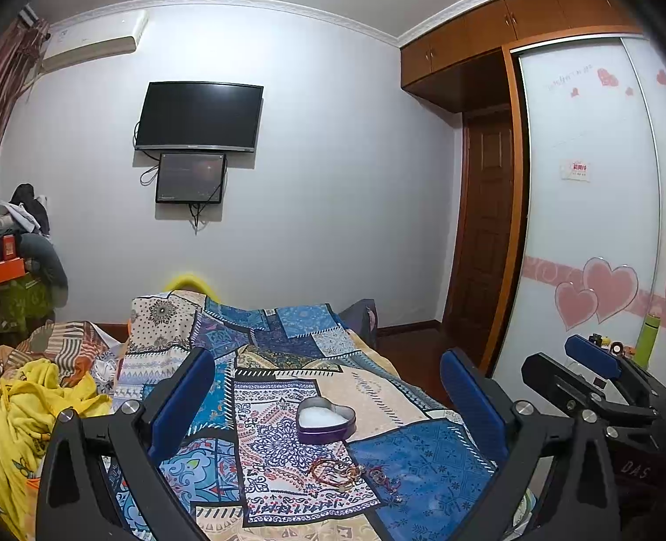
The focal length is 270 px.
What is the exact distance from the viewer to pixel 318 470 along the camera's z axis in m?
0.297

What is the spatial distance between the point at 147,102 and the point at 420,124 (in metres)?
1.974

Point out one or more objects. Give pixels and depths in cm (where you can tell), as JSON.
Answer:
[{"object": "green bottle", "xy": [649, 346]}, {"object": "open tin", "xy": [325, 426], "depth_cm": 35.5}, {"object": "patchwork bedspread", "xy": [419, 469], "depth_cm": 28.9}]

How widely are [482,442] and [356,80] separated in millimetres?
2097

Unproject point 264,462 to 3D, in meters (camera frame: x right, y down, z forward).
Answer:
(-0.092, 0.263, 0.292)

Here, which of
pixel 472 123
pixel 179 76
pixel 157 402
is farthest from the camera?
pixel 472 123

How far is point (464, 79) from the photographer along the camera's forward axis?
4.499ft

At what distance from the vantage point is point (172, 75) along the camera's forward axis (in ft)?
3.626

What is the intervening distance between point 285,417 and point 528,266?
1.211 metres

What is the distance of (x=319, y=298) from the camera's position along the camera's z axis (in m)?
1.837

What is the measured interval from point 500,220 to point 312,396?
1909mm

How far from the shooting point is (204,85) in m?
1.158

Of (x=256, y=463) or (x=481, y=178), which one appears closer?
(x=256, y=463)

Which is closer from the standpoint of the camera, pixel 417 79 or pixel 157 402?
pixel 157 402

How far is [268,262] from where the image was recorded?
1.636 m

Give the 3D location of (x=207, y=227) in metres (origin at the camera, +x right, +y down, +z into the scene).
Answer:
(-0.727, -0.250, 1.440)

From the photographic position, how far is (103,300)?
1215mm

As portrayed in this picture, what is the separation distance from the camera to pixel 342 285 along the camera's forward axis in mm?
1889
